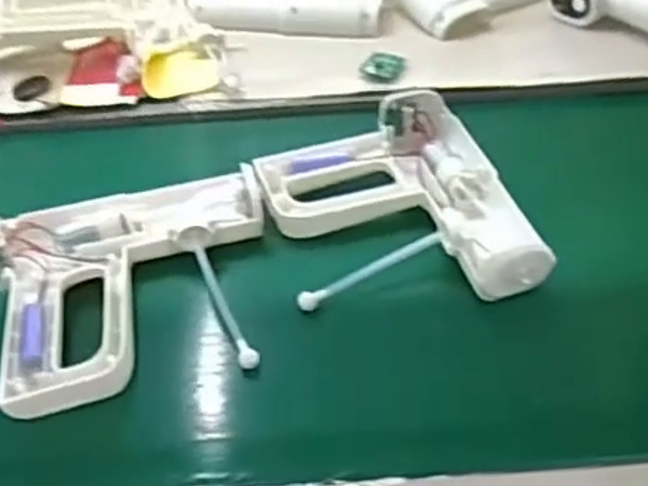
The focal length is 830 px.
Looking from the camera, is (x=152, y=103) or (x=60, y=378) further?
(x=152, y=103)

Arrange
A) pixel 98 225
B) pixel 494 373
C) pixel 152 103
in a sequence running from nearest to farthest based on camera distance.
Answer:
pixel 98 225
pixel 494 373
pixel 152 103

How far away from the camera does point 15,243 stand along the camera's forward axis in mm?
674

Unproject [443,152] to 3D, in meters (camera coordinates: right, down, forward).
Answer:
(0.102, -0.077, 0.708)

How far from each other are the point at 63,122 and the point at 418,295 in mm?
379

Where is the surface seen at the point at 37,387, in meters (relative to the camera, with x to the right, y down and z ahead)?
(-0.197, 0.100, 0.581)

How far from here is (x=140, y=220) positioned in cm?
67.1

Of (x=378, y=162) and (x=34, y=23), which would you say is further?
(x=34, y=23)

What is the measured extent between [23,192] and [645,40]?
65.1cm

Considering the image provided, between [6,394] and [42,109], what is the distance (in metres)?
0.339

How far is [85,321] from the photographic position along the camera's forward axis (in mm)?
638

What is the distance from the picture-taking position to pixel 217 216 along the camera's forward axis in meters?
0.675

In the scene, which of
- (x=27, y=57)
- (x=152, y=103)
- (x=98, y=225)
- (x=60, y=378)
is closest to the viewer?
(x=60, y=378)

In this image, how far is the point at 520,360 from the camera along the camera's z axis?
0.726 m

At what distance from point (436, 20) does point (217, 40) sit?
0.226 m

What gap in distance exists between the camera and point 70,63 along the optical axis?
867 mm

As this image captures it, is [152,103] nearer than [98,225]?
No

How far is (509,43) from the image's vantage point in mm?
851

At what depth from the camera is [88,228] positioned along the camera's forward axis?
66.8cm

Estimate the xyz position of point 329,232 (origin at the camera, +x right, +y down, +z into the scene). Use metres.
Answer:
(0.004, -0.009, 0.698)

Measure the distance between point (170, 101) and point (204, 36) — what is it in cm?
8.2

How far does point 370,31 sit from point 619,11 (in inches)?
9.90

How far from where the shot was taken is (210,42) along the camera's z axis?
850mm
